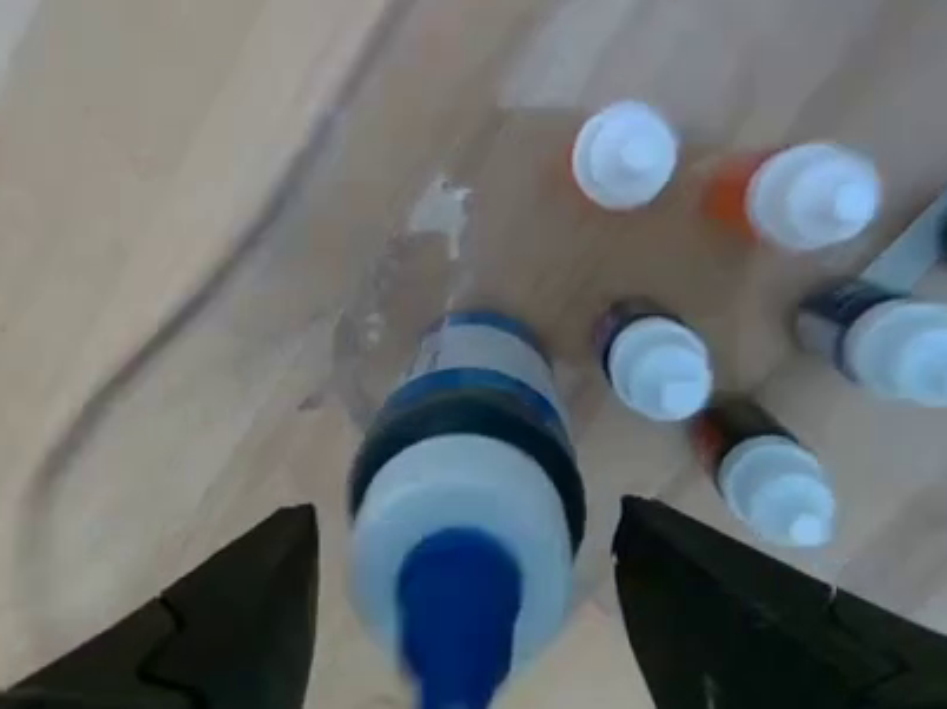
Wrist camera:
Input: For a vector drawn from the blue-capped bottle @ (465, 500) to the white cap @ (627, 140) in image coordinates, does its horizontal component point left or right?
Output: Right
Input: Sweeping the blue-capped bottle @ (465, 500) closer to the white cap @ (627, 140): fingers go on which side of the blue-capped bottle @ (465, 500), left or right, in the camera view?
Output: Left
